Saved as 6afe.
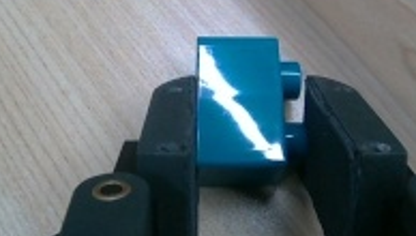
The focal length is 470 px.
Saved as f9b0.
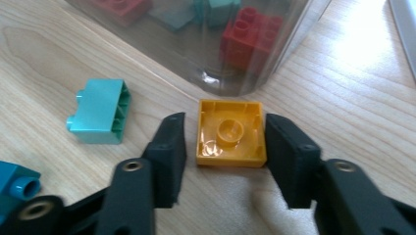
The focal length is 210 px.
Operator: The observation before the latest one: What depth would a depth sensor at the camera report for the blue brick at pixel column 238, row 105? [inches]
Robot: 3.5 inches
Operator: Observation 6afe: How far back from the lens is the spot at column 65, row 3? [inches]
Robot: 5.2 inches
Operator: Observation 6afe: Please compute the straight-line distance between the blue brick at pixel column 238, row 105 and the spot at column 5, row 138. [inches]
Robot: 2.5 inches
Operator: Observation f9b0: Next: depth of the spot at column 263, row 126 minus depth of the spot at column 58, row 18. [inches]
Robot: -2.4 inches
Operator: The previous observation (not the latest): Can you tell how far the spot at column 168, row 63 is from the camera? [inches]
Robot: 4.9 inches
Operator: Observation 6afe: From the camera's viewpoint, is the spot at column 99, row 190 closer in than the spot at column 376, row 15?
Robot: Yes
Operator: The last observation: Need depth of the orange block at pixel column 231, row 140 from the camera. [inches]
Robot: 3.4 inches
